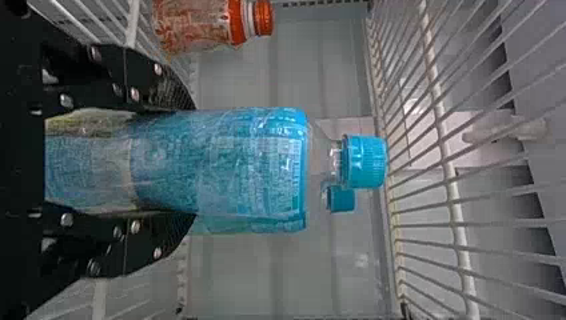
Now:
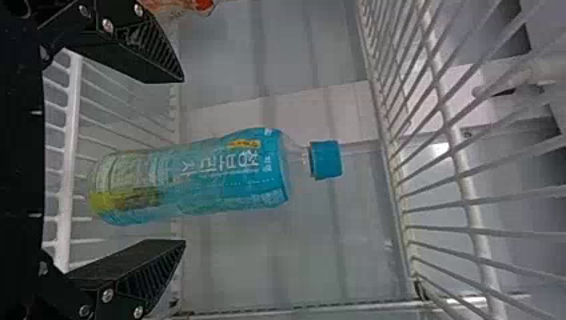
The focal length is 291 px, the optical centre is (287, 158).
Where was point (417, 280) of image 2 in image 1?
[403, 302]
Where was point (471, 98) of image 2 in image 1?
[465, 142]
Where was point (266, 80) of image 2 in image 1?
[278, 104]
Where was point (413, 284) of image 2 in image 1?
[399, 304]
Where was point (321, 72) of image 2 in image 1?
[330, 102]
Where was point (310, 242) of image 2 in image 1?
[308, 258]
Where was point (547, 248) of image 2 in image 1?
[514, 279]
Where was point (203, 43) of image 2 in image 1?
[222, 62]
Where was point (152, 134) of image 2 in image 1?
hidden
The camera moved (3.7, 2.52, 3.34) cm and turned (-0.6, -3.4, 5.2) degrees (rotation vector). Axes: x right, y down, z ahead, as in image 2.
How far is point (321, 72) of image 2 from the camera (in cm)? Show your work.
In image 1: (330, 102)
Lens distortion: small
With the camera's turn undone = (330, 102) rotated by (0.6, 3.4, -5.2) degrees = (342, 94)
Parallax in y = 94 − 72 = 22 px
Pixels from centre = 94 − 158 = -64 px
Depth = (focal length × move down − pixels from centre × move ahead) ÷ parallax = (291 × 2.52 − (-64) × 3.34) ÷ 22 = (733.32 − (-213.76)) ÷ 22 = 947.08 ÷ 22 = 43.0 cm
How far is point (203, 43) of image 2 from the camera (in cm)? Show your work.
In image 1: (222, 62)
Lens distortion: small
With the camera's turn undone = (222, 62) rotated by (0.6, 3.4, -5.2) degrees = (231, 65)
Parallax in x = 231 − 203 = 28 px
Pixels from centre = 231 − 287 = -56 px
Depth = (focal length × move right − pixels from centre × move ahead) ÷ parallax = (291 × 3.7 − (-56) × 3.34) ÷ 28 = (1076.7 − (-187.04)) ÷ 28 = 1263.74 ÷ 28 = 45.1 cm
